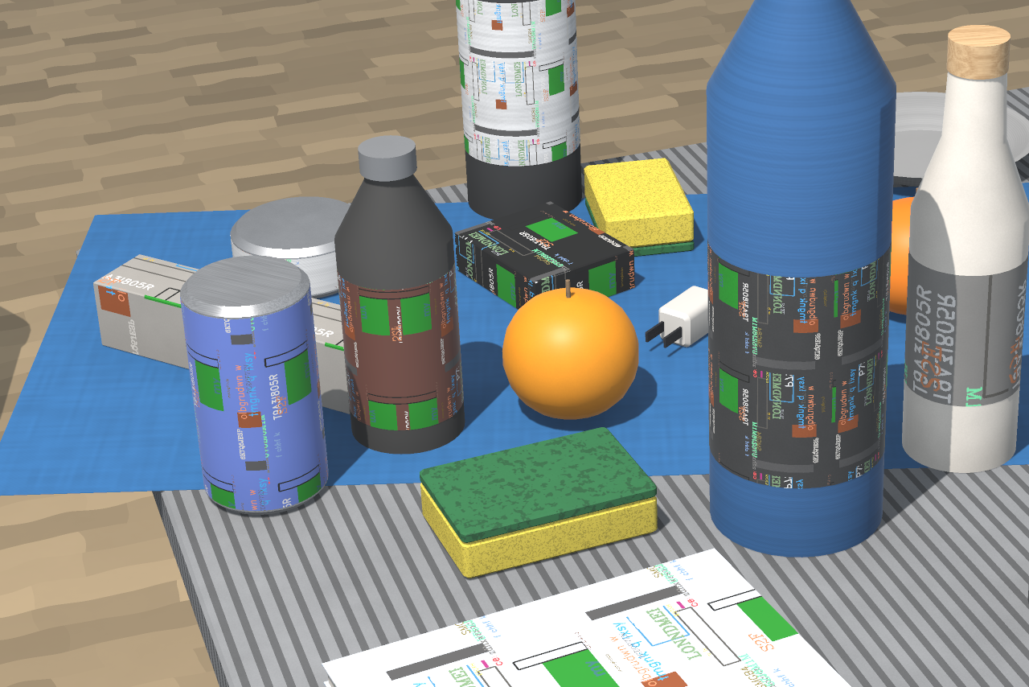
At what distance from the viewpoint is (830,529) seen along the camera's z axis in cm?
115.3

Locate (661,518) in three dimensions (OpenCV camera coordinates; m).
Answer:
(0.075, 0.090, 1.197)

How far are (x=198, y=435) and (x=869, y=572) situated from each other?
1.152 feet

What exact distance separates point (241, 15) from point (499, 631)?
2.686 m

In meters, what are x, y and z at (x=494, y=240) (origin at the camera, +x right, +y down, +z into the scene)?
(-0.012, -0.063, 1.434)

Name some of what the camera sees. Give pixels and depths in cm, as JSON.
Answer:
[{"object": "box", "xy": [543, 255], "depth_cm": 141.2}, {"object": "bottle", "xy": [399, 307], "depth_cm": 122.3}]

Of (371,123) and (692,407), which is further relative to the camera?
(371,123)

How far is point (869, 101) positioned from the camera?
1058 millimetres

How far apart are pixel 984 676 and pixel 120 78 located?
2573mm

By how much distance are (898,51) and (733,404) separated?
235.4cm

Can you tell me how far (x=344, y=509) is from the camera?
47.97 inches

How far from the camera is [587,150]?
3135 millimetres

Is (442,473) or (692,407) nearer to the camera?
(442,473)

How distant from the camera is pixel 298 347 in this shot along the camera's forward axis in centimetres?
118.2

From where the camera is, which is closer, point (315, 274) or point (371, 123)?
point (315, 274)

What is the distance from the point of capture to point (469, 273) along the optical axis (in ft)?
4.750

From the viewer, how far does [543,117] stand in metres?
1.488

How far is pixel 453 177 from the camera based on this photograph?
10.098 ft
